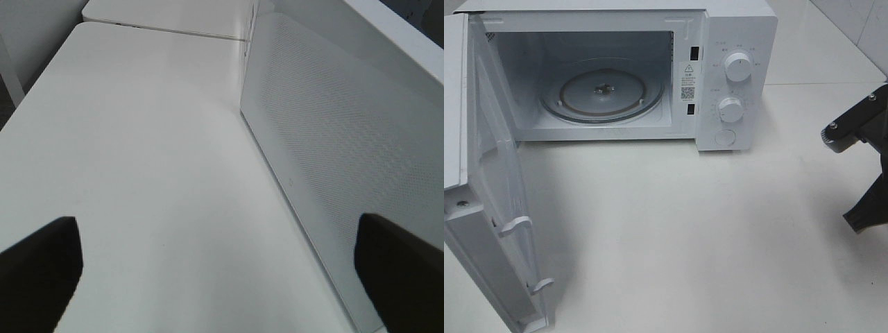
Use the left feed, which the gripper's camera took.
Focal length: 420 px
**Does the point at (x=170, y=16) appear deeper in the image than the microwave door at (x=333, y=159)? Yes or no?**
Yes

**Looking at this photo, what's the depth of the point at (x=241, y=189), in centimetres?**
40.6 centimetres

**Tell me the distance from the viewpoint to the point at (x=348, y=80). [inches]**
10.5 inches

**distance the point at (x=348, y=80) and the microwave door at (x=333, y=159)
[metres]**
0.060 metres

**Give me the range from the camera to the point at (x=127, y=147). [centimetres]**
43.5 centimetres

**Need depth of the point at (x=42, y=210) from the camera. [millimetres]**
366 millimetres

